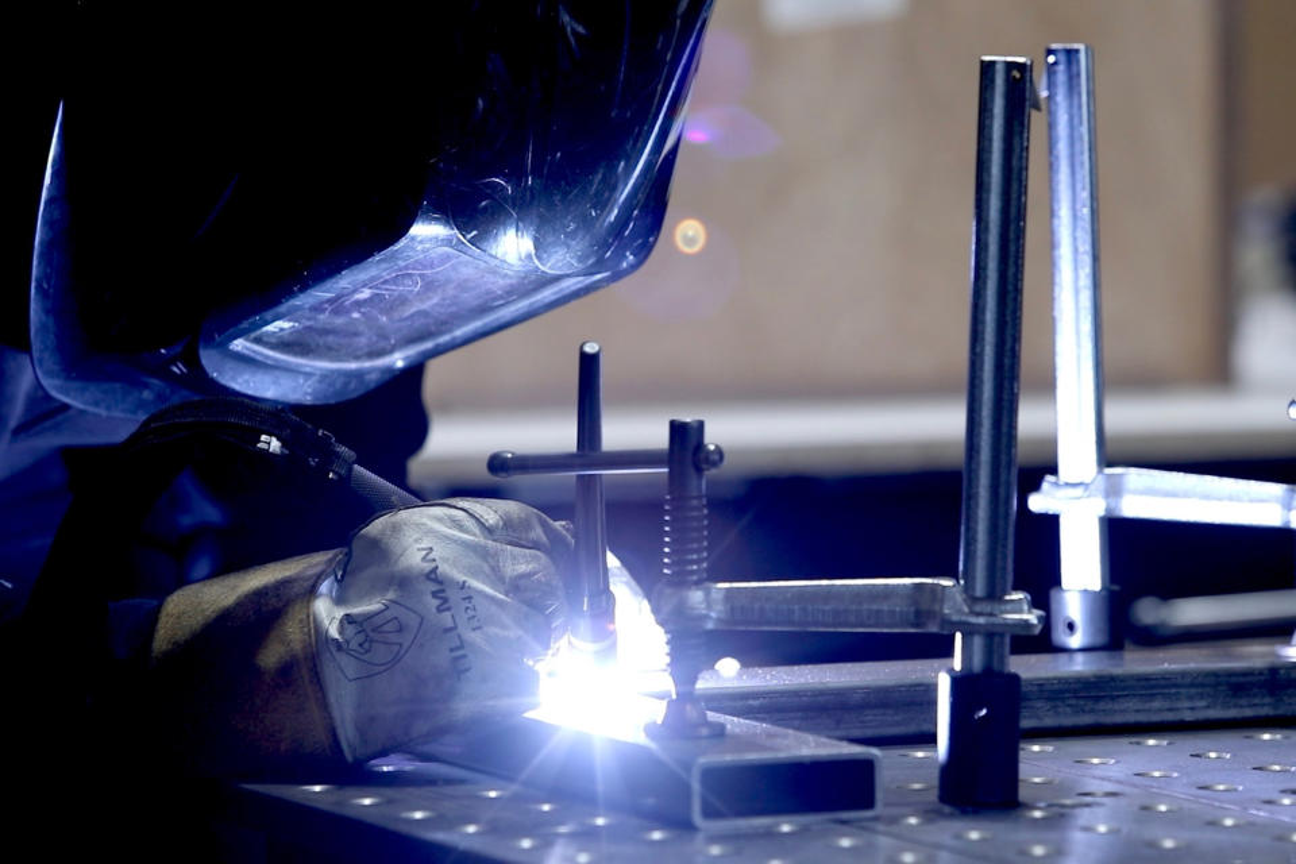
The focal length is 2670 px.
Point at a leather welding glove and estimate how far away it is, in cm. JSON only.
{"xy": [361, 640], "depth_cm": 110.1}
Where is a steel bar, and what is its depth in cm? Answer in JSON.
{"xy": [1077, 348], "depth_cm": 130.1}
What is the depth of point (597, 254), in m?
1.253
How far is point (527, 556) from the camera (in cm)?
115.6
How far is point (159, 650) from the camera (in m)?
1.134
